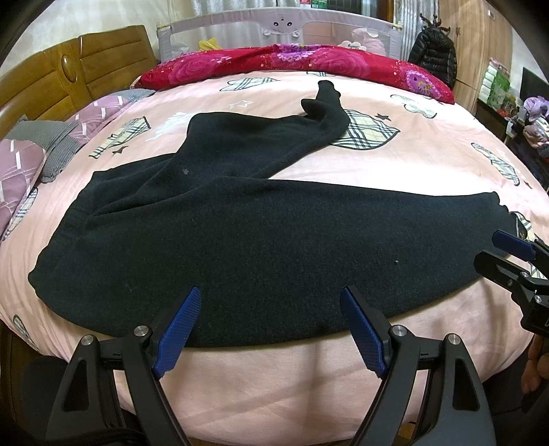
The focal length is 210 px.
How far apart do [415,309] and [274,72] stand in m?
1.01

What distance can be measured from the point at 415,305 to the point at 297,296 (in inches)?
3.90

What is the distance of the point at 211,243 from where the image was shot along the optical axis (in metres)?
0.18

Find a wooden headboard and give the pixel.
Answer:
[68,82]

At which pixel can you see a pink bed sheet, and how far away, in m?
(274,370), 0.122 m

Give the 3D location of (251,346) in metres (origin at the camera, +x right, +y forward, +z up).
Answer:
(-0.013, 0.133, -0.083)

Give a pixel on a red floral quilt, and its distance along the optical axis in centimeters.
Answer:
[291, 61], 74.2 centimeters

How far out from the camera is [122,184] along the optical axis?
0.24 meters

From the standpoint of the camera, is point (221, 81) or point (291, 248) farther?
point (221, 81)

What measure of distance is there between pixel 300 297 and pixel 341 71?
100.8 centimetres

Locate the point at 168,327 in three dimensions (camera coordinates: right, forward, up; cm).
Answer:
(-4.2, 7.3, -4.0)

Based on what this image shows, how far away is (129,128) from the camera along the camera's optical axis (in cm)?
49.7

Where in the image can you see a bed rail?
(274, 27)

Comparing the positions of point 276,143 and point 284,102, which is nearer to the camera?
point 276,143

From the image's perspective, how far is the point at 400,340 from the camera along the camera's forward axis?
0.207 feet

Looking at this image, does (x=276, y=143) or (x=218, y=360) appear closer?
(x=218, y=360)

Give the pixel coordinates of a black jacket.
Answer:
[435, 55]

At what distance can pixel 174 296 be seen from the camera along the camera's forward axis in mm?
154

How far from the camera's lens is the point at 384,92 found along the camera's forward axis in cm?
56.2

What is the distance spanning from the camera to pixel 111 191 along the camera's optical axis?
24.1 centimetres

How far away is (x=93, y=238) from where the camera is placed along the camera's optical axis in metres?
0.19

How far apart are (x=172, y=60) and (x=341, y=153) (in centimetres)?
116.3
